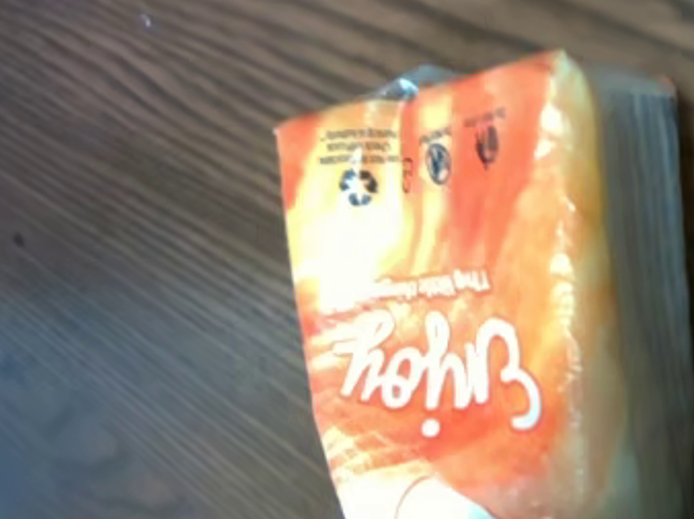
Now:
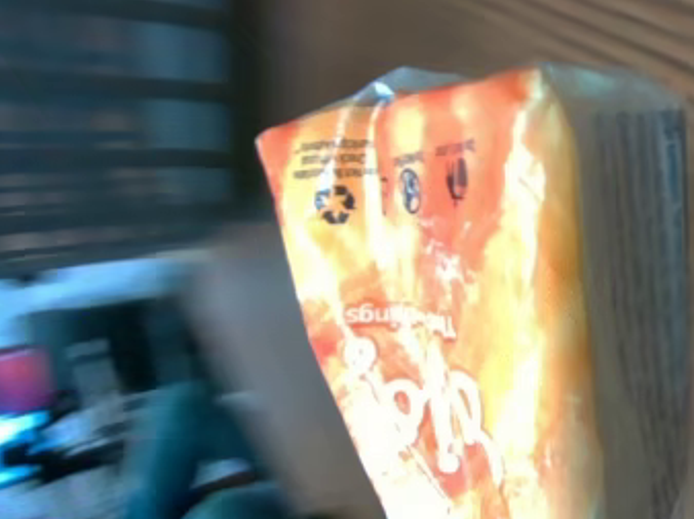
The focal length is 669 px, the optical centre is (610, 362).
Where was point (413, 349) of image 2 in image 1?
moved
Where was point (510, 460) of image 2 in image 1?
moved
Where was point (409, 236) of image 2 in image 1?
moved
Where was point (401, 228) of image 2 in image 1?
moved
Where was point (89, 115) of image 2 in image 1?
out of view
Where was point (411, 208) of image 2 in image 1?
moved
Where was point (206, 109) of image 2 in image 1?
out of view
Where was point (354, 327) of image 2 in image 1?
moved
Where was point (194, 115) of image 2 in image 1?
out of view
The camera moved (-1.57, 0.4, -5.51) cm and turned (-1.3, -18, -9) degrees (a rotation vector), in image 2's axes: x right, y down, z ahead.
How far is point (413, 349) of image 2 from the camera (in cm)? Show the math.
Same point in image 1: it moved, so can't triangulate
Estimated depth ≈ 7.7 cm
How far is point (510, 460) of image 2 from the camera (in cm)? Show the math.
Same point in image 1: it moved, so can't triangulate
Estimated depth ≈ 6.8 cm
